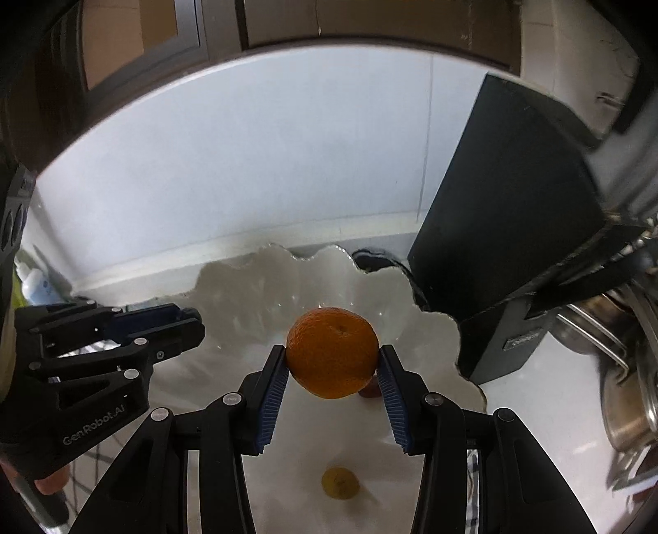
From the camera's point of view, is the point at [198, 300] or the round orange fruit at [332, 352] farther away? the point at [198, 300]
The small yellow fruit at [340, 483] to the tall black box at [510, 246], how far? 182 mm
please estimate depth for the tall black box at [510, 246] 110 mm
